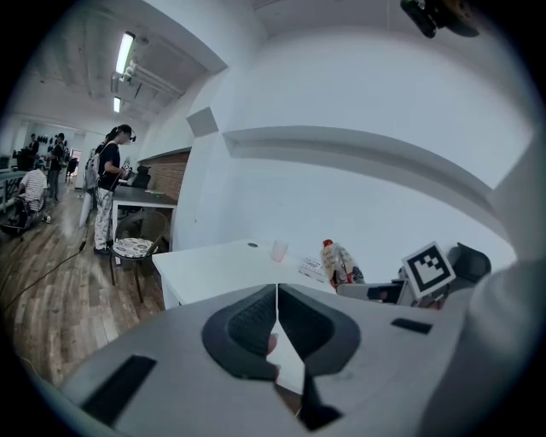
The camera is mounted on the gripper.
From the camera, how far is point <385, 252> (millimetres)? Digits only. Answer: 533
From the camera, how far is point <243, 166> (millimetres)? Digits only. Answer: 956
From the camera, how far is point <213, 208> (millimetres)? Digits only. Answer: 1017
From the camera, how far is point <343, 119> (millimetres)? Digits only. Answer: 490
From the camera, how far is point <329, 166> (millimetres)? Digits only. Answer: 670
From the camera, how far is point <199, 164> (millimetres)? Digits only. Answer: 941
